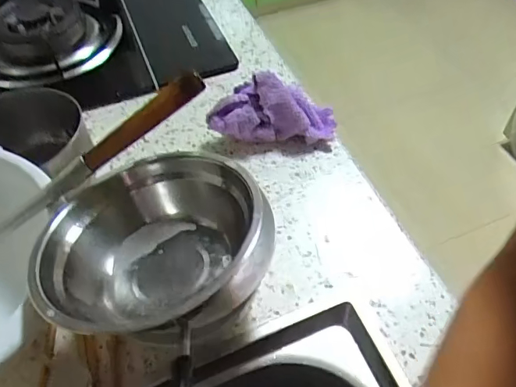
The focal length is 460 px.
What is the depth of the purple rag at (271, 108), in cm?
57.8
